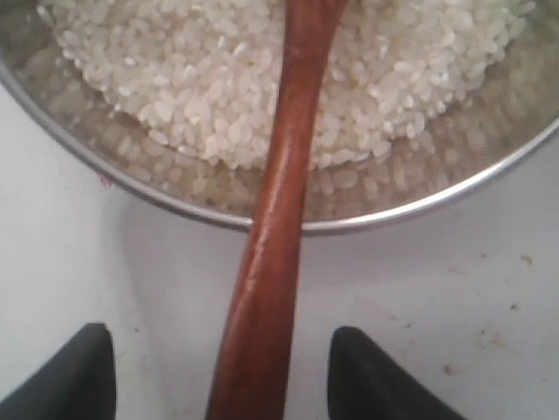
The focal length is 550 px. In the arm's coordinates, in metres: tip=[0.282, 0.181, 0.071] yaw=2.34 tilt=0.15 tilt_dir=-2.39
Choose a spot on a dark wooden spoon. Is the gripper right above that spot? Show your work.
Dark wooden spoon: at (246, 407)
Where the gripper would land: (218, 388)
Gap right in the picture ≈ 0.005 m
Gap up in the picture ≈ 0.006 m (measured in the arm's xy plane; from this camera angle, the point appears below the landing spot)
Picture right, in the arm's axes = (cos(yaw), sin(yaw)) = (cos(2.34), sin(2.34)) = (-0.696, 0.718)
Picture up, in the arm's axes = (-sin(yaw), cos(yaw)) = (-0.718, -0.696)
Move = gap right × picture right + gap up × picture up = 0.005 × (-0.696, 0.718) + 0.006 × (-0.718, -0.696) = (-0.008, -0.001) m
Target = tip + move = (0.282, 0.181) + (-0.008, -0.001) = (0.274, 0.180) m
Length of the move = √((-0.008)² + (-0.001)²) = 0.008 m
Lined up (within 0.02 m)? 0.008 < 0.02, so yes
